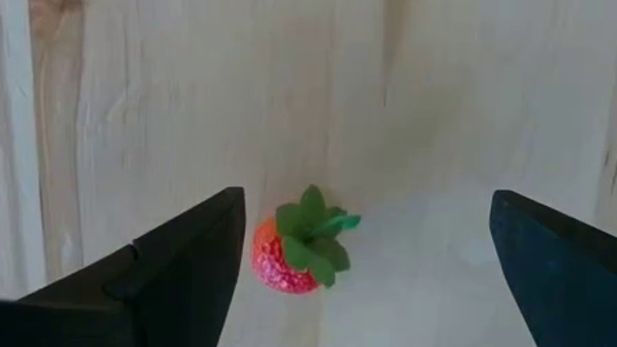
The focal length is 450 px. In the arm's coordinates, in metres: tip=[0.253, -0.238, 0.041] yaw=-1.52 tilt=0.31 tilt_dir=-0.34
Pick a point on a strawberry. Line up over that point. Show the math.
Strawberry: at (298, 251)
Where the gripper would land: (347, 193)
Gap right in the image ≈ -0.017 m
Gap up in the image ≈ -0.012 m
Image right, in the arm's axes = (cos(yaw), sin(yaw)) = (cos(-1.52), sin(-1.52)) = (0.051, -0.999)
Image up, in the arm's axes = (-sin(yaw), cos(yaw)) = (0.999, 0.051)
Move = gap right × image right + gap up × image up = -0.017 × (0.051, -0.999) + (-0.012) × (0.999, 0.051) = (-0.013, 0.016) m
New position = tip + move = (0.253, -0.238) + (-0.013, 0.016) = (0.240, -0.222) m
Length of the move = √((-0.013)² + 0.016²) = 0.021 m
Lined up before the move (within 0.02 m)? 0.021 ≥ 0.02, so no
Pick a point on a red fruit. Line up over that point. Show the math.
Red fruit: at (288, 280)
Where the gripper would land: (347, 193)
Gap right in the image ≈ -0.019 m
Gap up in the image ≈ -0.022 m
Image right, in the arm's axes = (cos(yaw), sin(yaw)) = (cos(-1.52), sin(-1.52)) = (0.051, -0.999)
Image up, in the arm's axes = (-sin(yaw), cos(yaw)) = (0.999, 0.051)
Move = gap right × image right + gap up × image up = -0.019 × (0.051, -0.999) + (-0.022) × (0.999, 0.051) = (-0.023, 0.018) m
New position = tip + move = (0.253, -0.238) + (-0.023, 0.018) = (0.230, -0.220) m
Length of the move = √((-0.023)² + 0.018²) = 0.029 m
Lined up before the move (within 0.02 m)? 0.029 ≥ 0.02, so no
